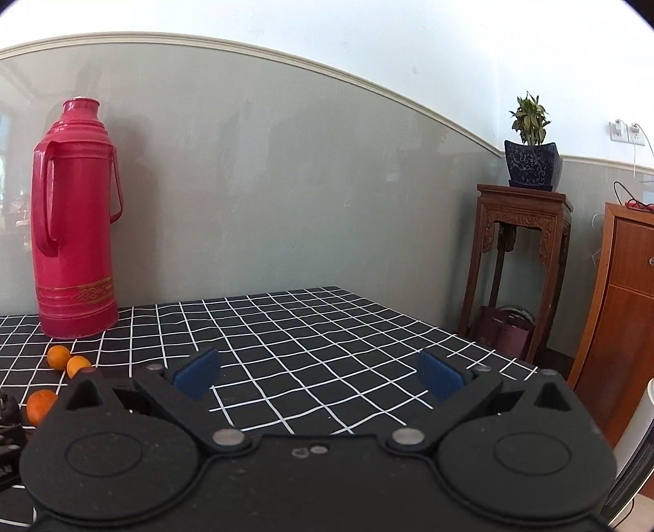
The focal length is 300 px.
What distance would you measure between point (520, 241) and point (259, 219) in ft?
3.502

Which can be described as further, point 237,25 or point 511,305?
point 511,305

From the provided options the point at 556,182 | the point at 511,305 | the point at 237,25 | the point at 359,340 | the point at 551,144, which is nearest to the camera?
the point at 359,340

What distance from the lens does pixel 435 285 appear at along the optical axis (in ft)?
3.276

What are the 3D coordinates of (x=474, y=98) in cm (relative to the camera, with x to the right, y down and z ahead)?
(63.5, -73.3, 97.3)

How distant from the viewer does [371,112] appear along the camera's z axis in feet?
2.345

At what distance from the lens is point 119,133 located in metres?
0.422

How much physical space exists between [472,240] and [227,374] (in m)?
1.073

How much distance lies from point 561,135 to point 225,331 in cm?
147.8

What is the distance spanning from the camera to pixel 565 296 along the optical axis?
3.074ft

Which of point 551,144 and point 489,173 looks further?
point 489,173

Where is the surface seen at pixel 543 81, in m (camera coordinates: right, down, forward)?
(1.054, -0.925, 0.909)

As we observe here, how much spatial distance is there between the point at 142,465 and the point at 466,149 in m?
1.217

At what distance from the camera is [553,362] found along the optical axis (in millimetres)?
873

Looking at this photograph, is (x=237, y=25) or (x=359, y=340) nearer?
(x=359, y=340)

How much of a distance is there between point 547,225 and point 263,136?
0.809 m

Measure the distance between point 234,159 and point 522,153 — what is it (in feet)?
2.831

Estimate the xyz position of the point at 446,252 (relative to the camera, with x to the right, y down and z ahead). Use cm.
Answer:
(44.7, -8.7, 100.2)

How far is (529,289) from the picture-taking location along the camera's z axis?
1067 millimetres

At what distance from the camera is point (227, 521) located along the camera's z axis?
3.4 cm

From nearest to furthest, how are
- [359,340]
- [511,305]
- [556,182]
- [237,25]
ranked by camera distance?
[359,340], [237,25], [556,182], [511,305]

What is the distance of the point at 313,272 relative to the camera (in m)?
0.713

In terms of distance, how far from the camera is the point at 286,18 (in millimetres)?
536
